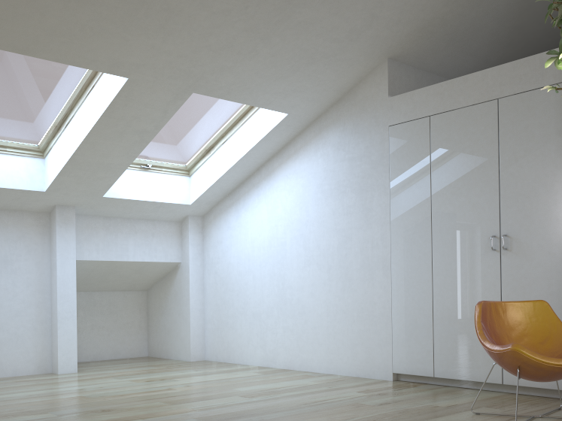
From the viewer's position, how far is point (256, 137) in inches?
269

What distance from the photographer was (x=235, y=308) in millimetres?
7468

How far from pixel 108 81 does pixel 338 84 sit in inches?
78.8

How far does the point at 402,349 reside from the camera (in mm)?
5647

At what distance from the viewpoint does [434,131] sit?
5583mm

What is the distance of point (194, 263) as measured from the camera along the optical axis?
7.91 metres

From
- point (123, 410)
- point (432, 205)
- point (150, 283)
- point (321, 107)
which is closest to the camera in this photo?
point (123, 410)

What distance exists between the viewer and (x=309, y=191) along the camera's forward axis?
6.69 metres

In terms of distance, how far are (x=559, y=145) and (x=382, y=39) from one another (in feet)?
5.96

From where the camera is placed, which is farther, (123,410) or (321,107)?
(321,107)

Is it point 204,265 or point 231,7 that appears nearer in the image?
point 231,7

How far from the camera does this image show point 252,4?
5.02m

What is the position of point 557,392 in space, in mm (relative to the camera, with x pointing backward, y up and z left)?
(-4595, -1296, -1988)

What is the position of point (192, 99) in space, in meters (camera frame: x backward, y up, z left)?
(-6.58, 1.04, 0.83)

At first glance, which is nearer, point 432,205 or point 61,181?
point 432,205

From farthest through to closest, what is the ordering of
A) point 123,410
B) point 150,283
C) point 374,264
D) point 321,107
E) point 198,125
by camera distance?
point 150,283 → point 198,125 → point 321,107 → point 374,264 → point 123,410

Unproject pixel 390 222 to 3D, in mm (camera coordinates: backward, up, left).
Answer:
(-5865, -110, -967)

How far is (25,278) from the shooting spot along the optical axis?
681cm

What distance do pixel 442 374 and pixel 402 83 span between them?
262cm

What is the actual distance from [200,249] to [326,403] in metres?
3.71

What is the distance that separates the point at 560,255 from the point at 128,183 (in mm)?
4466

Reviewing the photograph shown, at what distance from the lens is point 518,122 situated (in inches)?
196

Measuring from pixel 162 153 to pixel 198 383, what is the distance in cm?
267
